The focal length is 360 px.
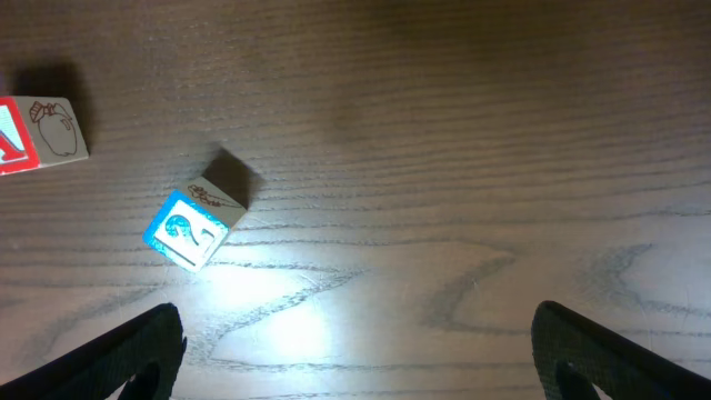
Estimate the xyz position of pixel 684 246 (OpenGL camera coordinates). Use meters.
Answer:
(0.184, -0.026, -0.198)

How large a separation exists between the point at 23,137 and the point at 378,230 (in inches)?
6.30

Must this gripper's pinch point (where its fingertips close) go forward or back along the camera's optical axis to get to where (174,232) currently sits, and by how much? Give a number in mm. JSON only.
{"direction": "forward", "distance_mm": 62}

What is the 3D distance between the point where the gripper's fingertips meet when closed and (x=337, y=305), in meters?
0.109

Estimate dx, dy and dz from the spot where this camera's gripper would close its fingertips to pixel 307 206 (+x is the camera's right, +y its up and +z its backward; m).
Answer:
(-0.023, 0.031, -0.092)

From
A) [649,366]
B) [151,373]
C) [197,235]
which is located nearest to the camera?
[649,366]

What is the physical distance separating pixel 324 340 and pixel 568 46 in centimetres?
19.8

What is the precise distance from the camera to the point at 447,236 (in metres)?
0.193

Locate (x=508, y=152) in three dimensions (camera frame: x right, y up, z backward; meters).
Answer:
(0.079, 0.023, -0.183)

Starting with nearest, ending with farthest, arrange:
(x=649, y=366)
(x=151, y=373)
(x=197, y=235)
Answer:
(x=649, y=366) < (x=151, y=373) < (x=197, y=235)

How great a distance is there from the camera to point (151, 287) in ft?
0.642

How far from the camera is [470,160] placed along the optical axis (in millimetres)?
183

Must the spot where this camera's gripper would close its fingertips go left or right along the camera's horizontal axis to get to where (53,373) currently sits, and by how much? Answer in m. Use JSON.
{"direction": "left", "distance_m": 0.052}

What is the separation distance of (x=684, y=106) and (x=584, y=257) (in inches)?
3.52

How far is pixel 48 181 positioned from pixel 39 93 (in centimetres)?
4.3

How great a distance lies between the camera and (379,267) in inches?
7.72

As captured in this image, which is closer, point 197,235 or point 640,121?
point 197,235

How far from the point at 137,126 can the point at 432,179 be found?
0.148 m

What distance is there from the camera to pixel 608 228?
0.194 m

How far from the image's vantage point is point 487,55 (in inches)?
6.72

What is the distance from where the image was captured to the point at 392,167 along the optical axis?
18.3cm

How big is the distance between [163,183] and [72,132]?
0.149ft

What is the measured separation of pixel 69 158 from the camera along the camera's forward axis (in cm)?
16.3

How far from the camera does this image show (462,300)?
0.202 m

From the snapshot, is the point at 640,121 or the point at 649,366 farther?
the point at 640,121

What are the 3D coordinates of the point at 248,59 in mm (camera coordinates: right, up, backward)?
(-49, 65, -168)
